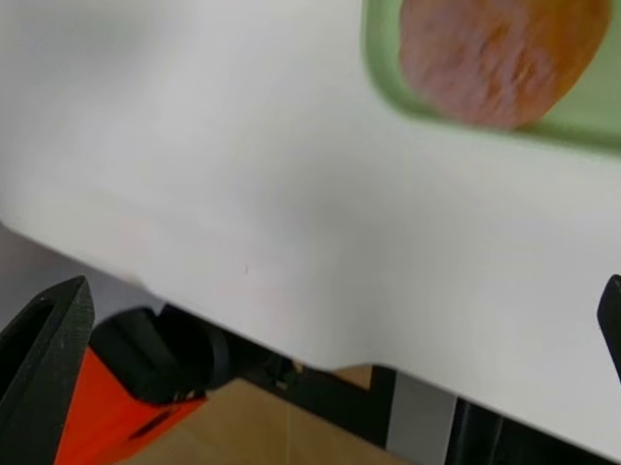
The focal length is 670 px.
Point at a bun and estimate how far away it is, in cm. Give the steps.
Pixel: (504, 33)
Endpoints: (399, 42), (601, 42)
Size in the image = 601 - 399 = 202 px
Actual size ≈ 7.1 cm
Distance = focal length × actual size / size in the image = 670 × 7.1 / 202 = 23.5 cm
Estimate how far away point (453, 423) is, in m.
0.517
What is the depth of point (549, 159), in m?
0.284
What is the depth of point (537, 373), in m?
0.323
